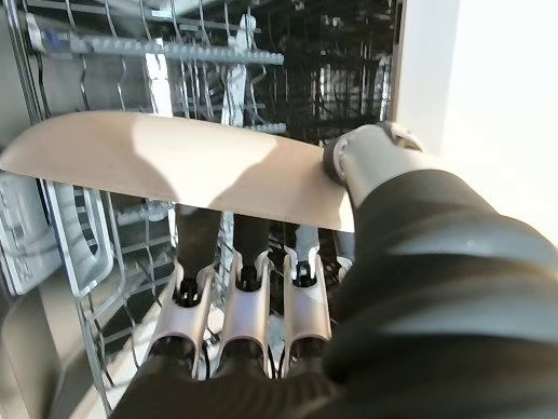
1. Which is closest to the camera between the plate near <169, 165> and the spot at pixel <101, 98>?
The plate near <169, 165> is closer to the camera.
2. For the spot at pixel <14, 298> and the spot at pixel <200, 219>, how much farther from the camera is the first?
Approximately 0.176 metres.
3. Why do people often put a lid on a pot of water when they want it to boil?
The lid traps heat and steam, so the water boils sooner.
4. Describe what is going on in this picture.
A robot hand with black and silver fingers is holding a smooth, pale pink object that looks like a plate. Behind it are wire racks that look like the inside of a dishwasher. A bright white surface is on the right.
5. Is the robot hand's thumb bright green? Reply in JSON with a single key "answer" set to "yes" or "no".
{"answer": "no"}
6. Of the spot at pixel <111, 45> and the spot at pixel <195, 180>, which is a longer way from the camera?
I'd go with the spot at pixel <111, 45>.
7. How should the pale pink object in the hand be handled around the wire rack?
Keep a steady, gentle grip on it and move it slowly so that it doesn't knock against the wires.
